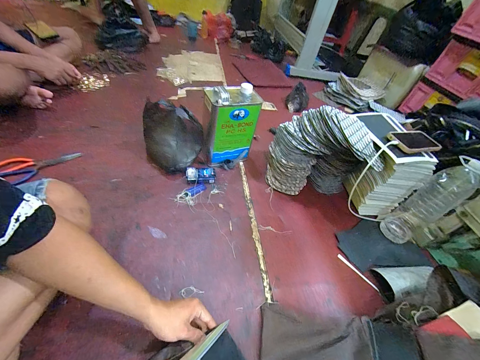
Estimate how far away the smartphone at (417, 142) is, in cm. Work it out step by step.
Edge pixels: (387, 135), (441, 148)
Physical size across the view: about 16.0 cm
Size in the image = sqrt((441 - 387)^2 + (148 - 135)^2) = 56 px
Focal length: about 220 px
Distance from the camera = focal length * physical size / size in the image = 220 * 16.0 / 56 = 62.9 cm
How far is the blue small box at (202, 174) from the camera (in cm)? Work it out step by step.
Edge pixels: (185, 175), (215, 175)
Physical size across the view: about 10.1 cm
Size in the image = 215 - 185 = 30 px
Distance from the camera = focal length * physical size / size in the image = 220 * 10.1 / 30 = 74.1 cm
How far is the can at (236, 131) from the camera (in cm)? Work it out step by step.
Edge pixels: (231, 86), (231, 168)
Physical size across the view: about 27.6 cm
Size in the image = 168 - 86 = 82 px
Distance from the camera = focal length * physical size / size in the image = 220 * 27.6 / 82 = 74.0 cm
